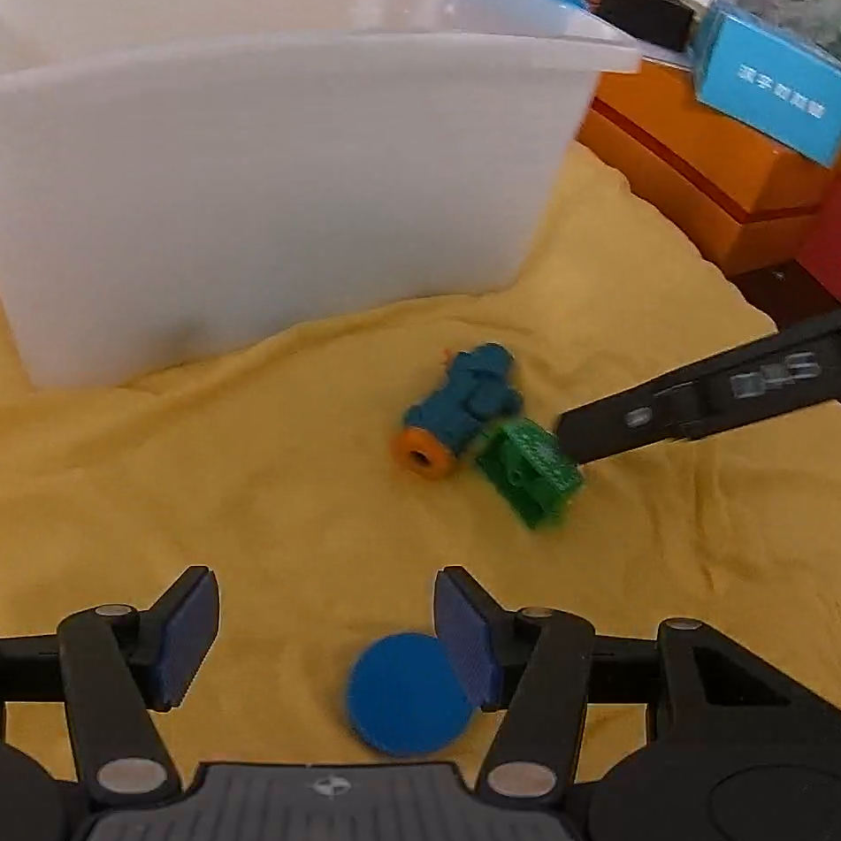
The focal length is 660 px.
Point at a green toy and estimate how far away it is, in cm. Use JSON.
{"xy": [529, 470], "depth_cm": 22.8}
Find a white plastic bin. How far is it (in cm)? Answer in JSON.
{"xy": [236, 183], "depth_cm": 20.2}
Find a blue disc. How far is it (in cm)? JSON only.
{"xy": [404, 693], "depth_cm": 18.6}
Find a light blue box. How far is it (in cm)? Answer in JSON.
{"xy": [777, 87], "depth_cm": 27.7}
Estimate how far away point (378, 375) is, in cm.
26.4
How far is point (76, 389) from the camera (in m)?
0.243
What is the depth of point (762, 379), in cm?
19.7
